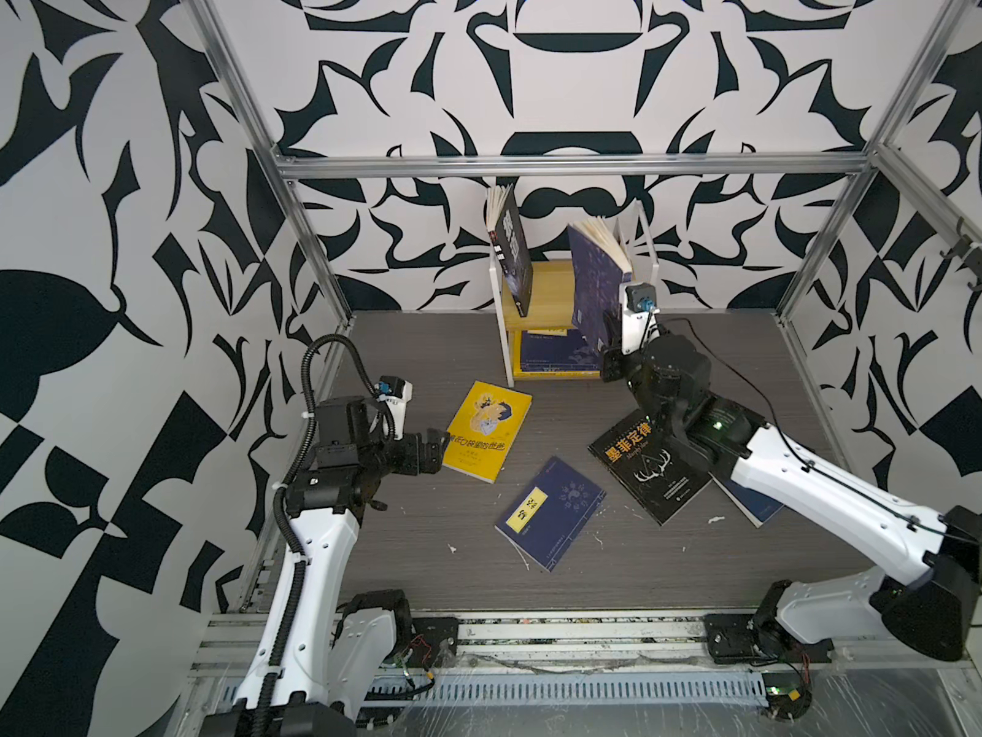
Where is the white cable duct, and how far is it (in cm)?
(703, 689), 71.6 cm
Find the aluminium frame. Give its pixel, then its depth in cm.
(294, 167), 95.1 cm
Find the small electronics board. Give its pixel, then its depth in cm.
(788, 696), 71.4 cm
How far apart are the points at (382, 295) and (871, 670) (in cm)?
126.4
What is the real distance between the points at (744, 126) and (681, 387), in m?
0.683
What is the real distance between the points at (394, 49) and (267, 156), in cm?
34.0
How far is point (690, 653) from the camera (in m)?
0.748
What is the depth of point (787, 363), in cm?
117.0
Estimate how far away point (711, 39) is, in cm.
80.4
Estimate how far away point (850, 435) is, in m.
1.031
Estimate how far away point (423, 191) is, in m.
1.023
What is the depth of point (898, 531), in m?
0.428
